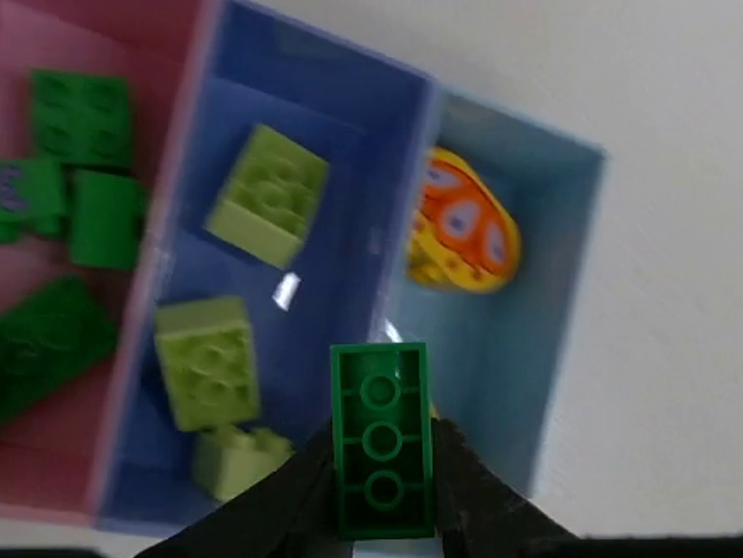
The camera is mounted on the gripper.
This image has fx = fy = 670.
Operator: If the arm was aimed at the light green brick near column 202, row 336 but stopped at the pale yellow-and-orange lego near column 467, row 239, on which side of its target did it miss, left or right?
1: right
2: left
Robot: 1
Operator: In the image, which direction should the pale yellow-and-orange lego near column 467, row 239 be nudged to increase its distance from the light green brick near column 202, row 336, right or left?
1: left
2: right
Robot: 2
